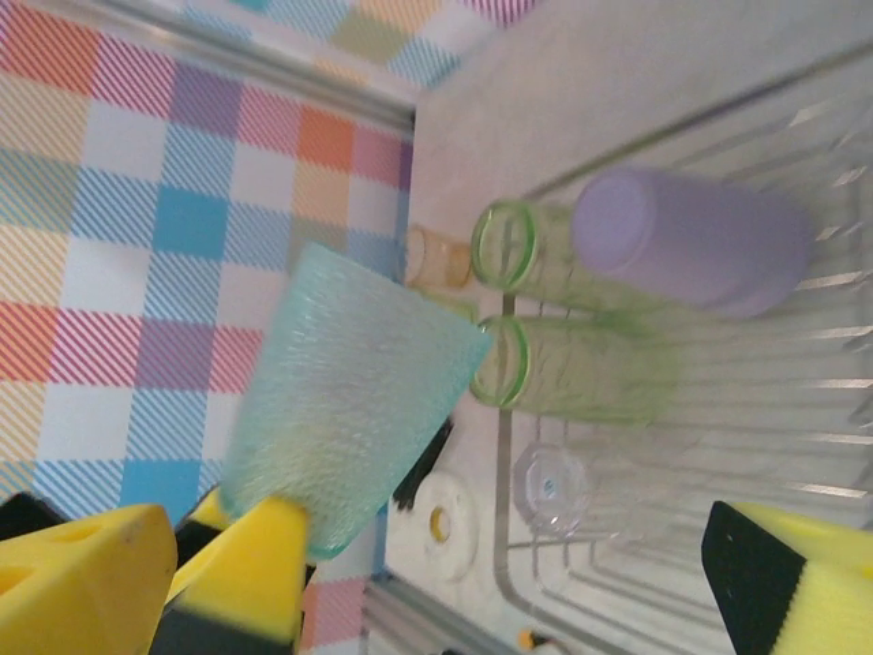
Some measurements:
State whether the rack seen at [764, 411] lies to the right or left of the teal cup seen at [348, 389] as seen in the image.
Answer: Right.
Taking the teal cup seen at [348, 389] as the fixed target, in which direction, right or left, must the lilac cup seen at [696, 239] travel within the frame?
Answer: Left.
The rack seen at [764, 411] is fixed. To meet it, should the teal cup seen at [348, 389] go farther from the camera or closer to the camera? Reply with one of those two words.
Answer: Farther.
